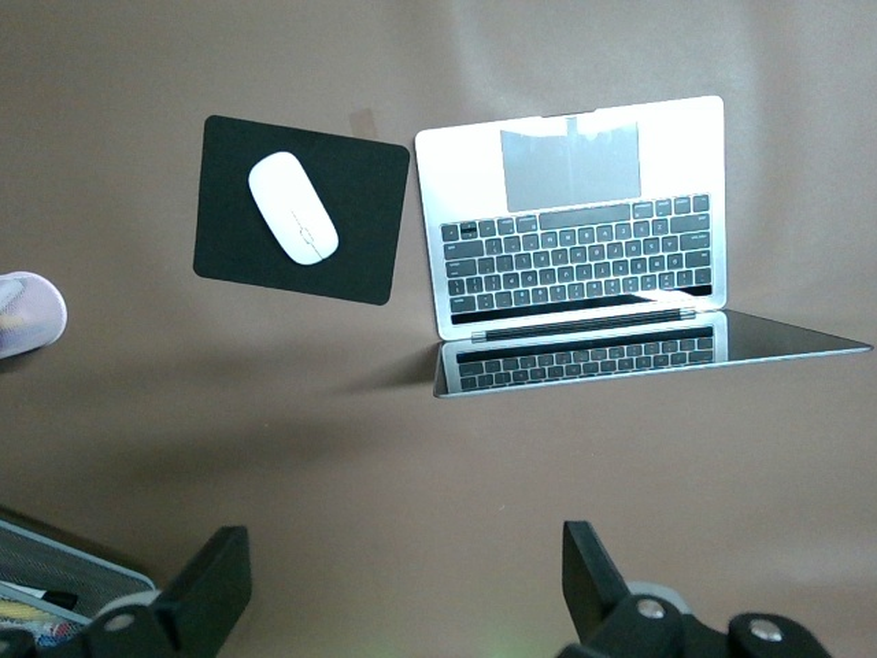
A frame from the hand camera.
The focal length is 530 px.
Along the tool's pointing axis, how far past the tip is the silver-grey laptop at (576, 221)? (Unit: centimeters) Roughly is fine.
39cm
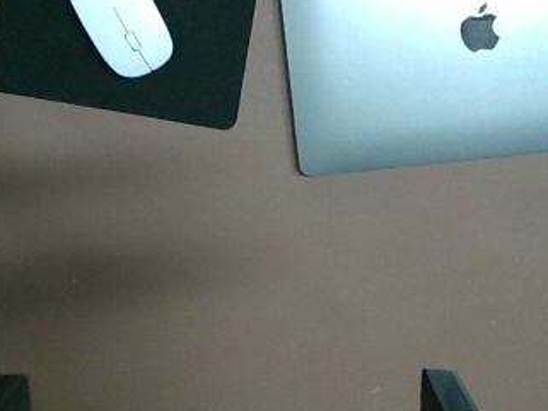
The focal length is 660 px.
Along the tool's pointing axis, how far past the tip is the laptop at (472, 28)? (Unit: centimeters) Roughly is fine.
37cm
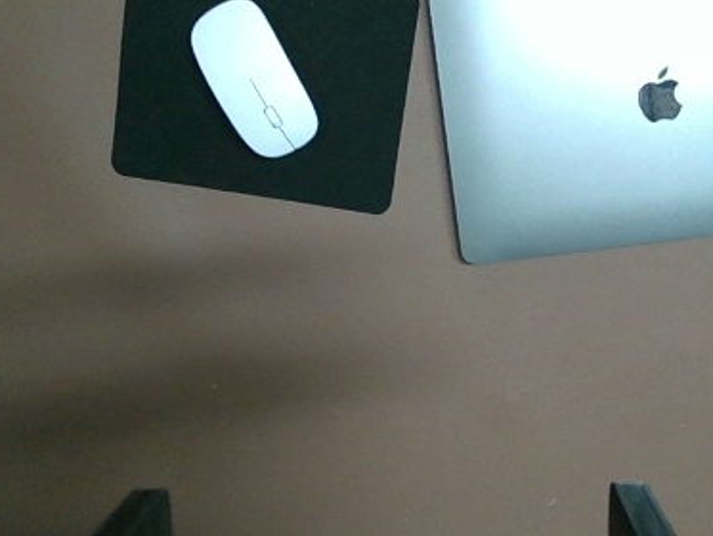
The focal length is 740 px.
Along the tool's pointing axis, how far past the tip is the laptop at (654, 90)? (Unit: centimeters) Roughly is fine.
37cm
